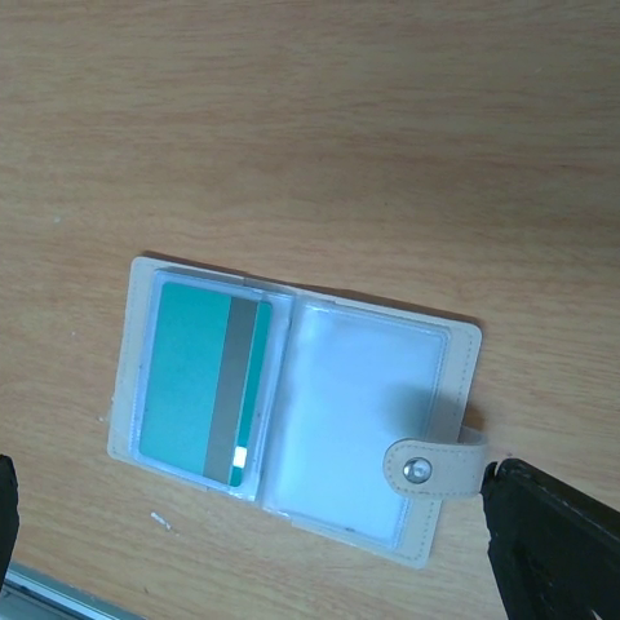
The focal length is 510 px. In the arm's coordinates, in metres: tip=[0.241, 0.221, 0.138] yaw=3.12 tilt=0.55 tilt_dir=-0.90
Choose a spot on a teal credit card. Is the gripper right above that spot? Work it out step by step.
Teal credit card: pixel (211, 332)
Spot straight below the gripper: (358, 376)
Offset right in the picture ≈ -0.064 m
Offset up in the picture ≈ 0.018 m
Picture right, in the arm's axes = (cos(yaw), sin(yaw)) = (cos(3.12), sin(3.12)) = (-1.000, 0.022)
Picture up, in the arm's axes = (-sin(yaw), cos(yaw)) = (-0.022, -1.000)
Move = offset right × picture right + offset up × picture up = -0.064 × (-1.000, 0.022) + 0.018 × (-0.022, -1.000) = (0.064, -0.019) m
New position = tip + move = (0.241, 0.221) + (0.064, -0.019) = (0.305, 0.202) m
Length of the move = √(0.064² + (-0.019)²) = 0.067 m
Lined up (within 0.02 m)? 0.067 ≥ 0.02, so no
